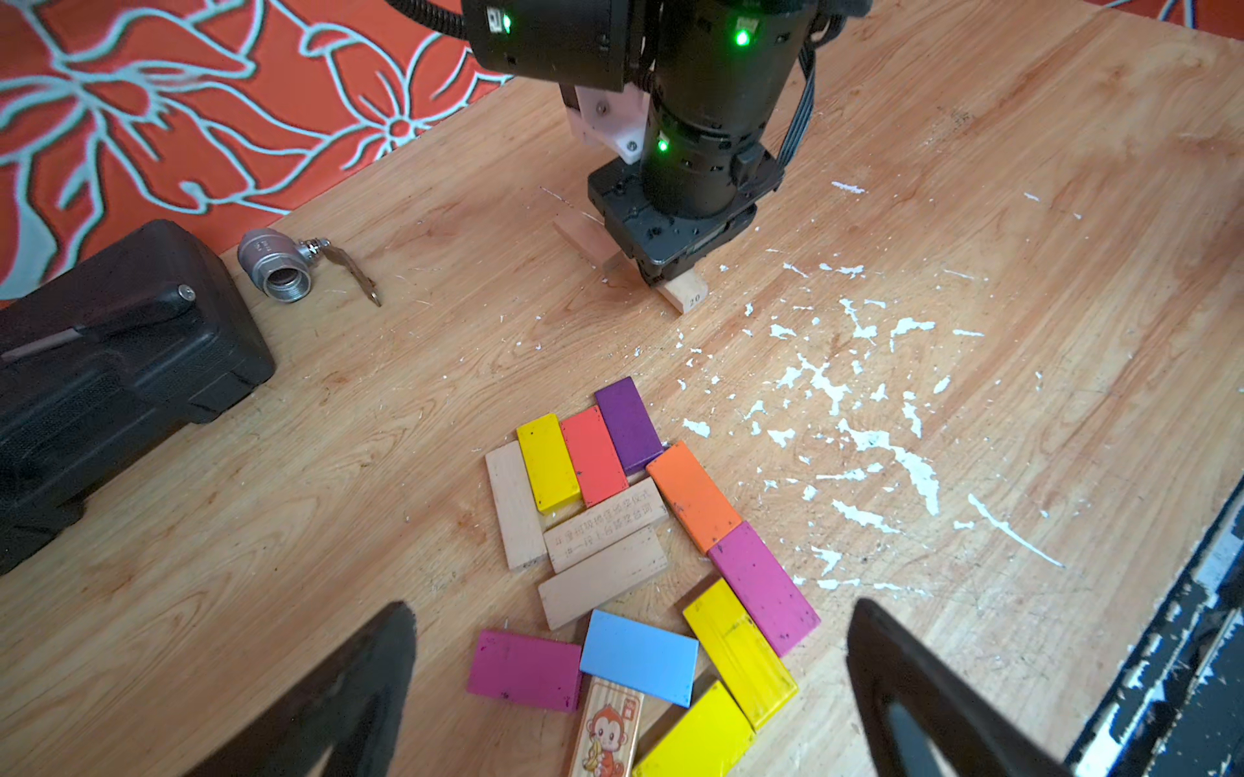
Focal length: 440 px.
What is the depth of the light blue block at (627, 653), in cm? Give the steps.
Actual size ≈ 5.9 cm
Edge pixels: (586, 641), (694, 674)
Apparent size = √((694 - 586)² + (674 - 641)²) = 113 px
Distance from the camera = focal length · actual size / apparent size = 440 · 5.9 / 113 = 23.0 cm
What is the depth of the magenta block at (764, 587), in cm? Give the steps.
Actual size ≈ 2.9 cm
Edge pixels: (742, 604), (785, 572)
Apparent size = √((785 - 742)² + (604 - 572)²) = 54 px
Distance from the camera = focal length · actual size / apparent size = 440 · 2.9 / 54 = 23.6 cm
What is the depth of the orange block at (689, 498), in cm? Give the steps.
Actual size ≈ 3.0 cm
Edge pixels: (673, 511), (713, 481)
Apparent size = √((713 - 673)² + (511 - 481)²) = 50 px
Distance from the camera = focal length · actual size / apparent size = 440 · 3.0 / 50 = 26.4 cm
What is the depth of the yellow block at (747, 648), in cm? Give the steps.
Actual size ≈ 2.9 cm
Edge pixels: (717, 669), (764, 637)
Apparent size = √((764 - 717)² + (669 - 637)²) = 57 px
Distance from the camera = focal length · actual size / apparent size = 440 · 2.9 / 57 = 22.4 cm
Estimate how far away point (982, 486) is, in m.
0.261
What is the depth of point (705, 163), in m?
0.210
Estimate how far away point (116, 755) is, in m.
0.257
